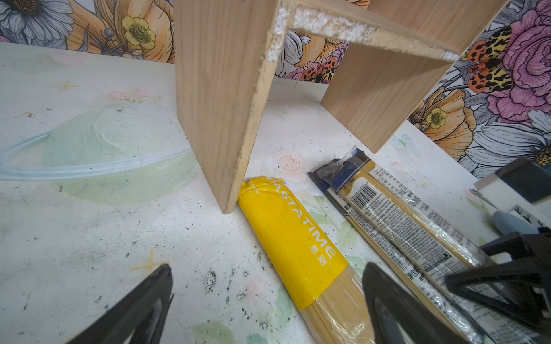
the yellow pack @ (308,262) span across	7 cm
